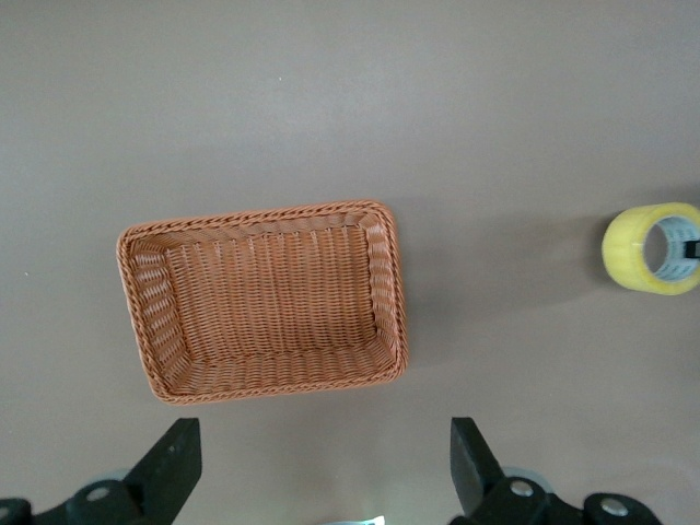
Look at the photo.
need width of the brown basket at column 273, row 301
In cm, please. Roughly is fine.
24 centimeters

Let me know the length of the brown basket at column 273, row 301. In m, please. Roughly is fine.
0.34 meters

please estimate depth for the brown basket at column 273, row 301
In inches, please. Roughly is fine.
23 inches

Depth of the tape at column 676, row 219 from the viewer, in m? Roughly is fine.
0.54 meters

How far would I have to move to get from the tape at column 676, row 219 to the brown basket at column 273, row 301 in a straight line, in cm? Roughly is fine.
54 centimeters

